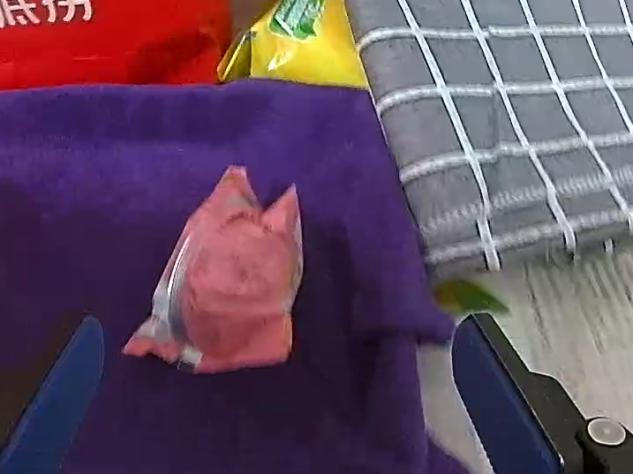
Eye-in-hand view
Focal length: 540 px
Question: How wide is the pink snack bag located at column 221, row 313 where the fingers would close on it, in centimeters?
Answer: 5.0

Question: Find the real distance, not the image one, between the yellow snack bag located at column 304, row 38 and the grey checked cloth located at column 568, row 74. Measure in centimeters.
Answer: 16.0

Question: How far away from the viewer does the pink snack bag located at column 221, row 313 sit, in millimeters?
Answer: 192

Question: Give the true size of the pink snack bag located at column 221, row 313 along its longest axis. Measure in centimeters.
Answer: 7.1

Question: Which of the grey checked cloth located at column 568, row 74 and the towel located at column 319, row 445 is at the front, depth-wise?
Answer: towel

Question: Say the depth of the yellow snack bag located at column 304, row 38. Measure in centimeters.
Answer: 30.2

